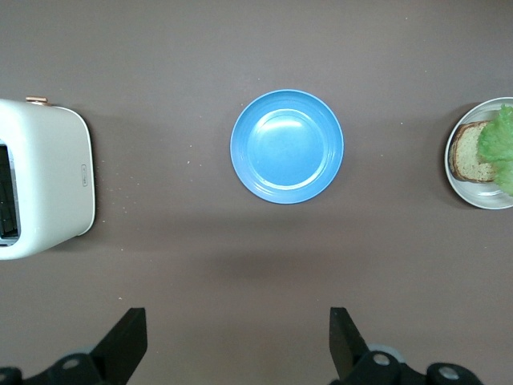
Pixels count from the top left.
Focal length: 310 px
Should someone behind the camera, looking the same way, grab the white toaster with their right or left hand if they want to reach across their body?
(1) left
(2) right
(2)
If the robot turned its wrist camera as little as possible so that the white toaster just slipped out of view, would it turn right or left?
(1) right
(2) left
(1)
